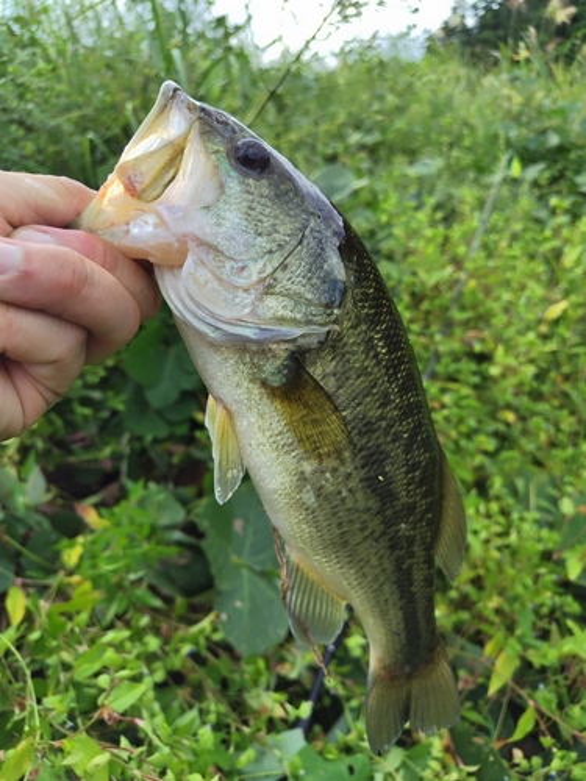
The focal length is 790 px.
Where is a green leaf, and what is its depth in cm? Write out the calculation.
Pixel: (244, 570)
Edge pixels: (238, 489), (258, 652)
Size in pixels = √((258 − 238)² + (652 − 489)²) = 164 px
Actual size ≈ 10.0 cm
Distance = focal length × actual size / size in pixels = 790 × 10.0 / 164 = 48.2 cm
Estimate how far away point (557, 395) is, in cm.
64.8
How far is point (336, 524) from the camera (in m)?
0.370
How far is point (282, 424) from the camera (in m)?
0.348
